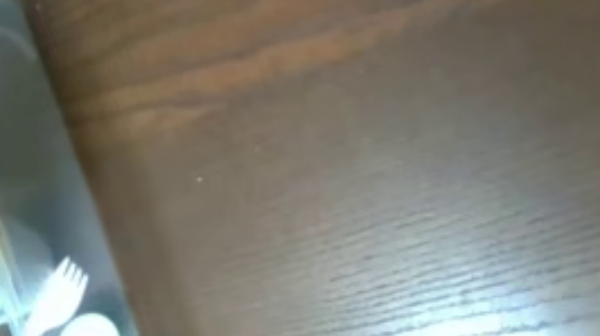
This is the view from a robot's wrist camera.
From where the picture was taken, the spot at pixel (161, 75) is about 409 millimetres away.
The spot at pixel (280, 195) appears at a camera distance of 402 millimetres.
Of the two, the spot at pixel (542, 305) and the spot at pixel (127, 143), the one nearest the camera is the spot at pixel (542, 305).
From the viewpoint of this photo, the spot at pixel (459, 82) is 356 millimetres away.
